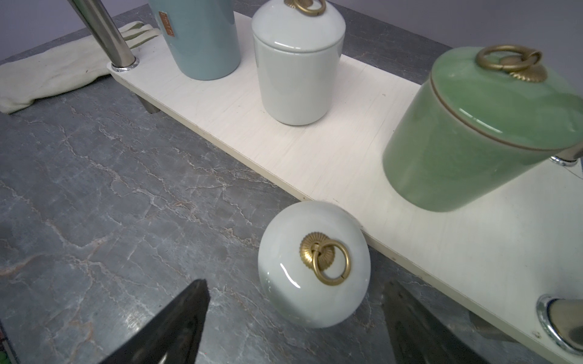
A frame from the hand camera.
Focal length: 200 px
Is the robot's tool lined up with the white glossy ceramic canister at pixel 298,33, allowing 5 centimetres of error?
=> No
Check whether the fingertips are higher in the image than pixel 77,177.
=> No
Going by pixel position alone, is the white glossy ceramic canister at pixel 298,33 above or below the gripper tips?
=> Above
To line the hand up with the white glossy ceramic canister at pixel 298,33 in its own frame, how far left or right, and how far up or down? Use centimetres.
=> Right: 0.2 centimetres / up: 10.9 centimetres
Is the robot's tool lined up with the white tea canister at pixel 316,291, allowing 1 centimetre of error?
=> No
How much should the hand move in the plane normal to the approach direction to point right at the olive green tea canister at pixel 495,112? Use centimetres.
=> Right: 10.1 centimetres / up: 6.9 centimetres
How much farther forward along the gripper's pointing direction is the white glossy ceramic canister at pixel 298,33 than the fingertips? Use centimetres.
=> 11.1 centimetres
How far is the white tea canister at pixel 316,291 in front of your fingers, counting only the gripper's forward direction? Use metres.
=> 0.016 metres
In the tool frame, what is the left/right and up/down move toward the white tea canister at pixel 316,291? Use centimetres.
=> Right: 1.3 centimetres / down: 2.1 centimetres
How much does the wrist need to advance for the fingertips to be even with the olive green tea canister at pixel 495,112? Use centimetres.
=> 4.4 centimetres
